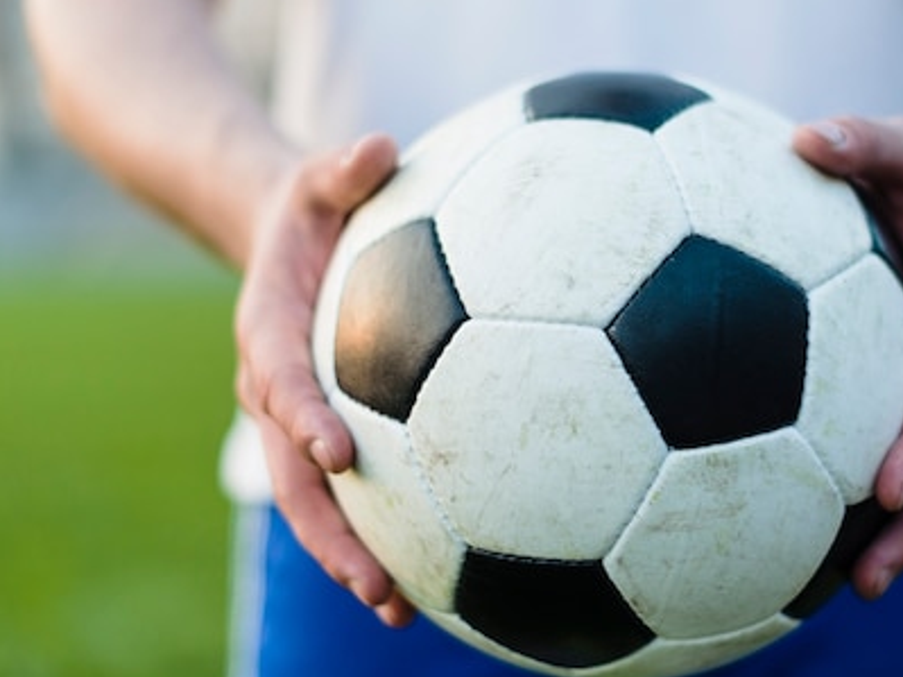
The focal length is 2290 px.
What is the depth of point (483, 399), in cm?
81.3
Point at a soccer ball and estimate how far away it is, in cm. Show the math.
Location: (614, 376)
Edges: (555, 82), (673, 675)
Size in pixels = sqrt((673 - 555)**2 + (675 - 82)**2) = 605 px
Actual size ~ 22.0 cm
Depth = focal length * actual size / size in pixels = 2290 * 22.0 / 605 = 83.3 cm
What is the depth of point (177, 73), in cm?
94.3
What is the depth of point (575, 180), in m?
0.831
